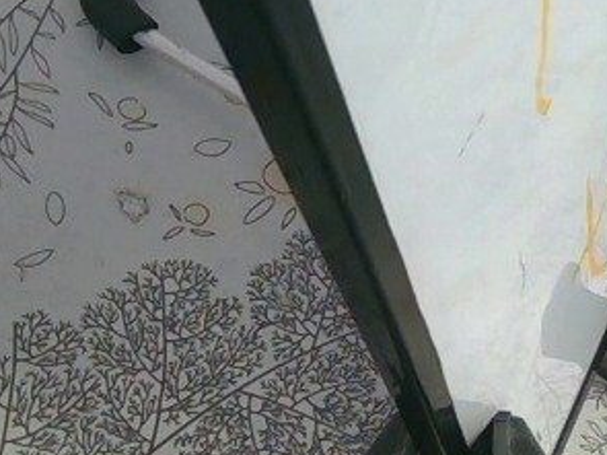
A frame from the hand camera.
What depth would a depth sensor at the camera report for pixel (326,138)? Measure in centimetres. Just the number. -> 7.0
What depth would a depth sensor at the camera report for pixel (420,386)? Measure in centimetres. Just the number. -> 10.5
What depth would a depth sensor at the camera report for pixel (412,281)? Measure in centimetres. Just the number. -> 9.3
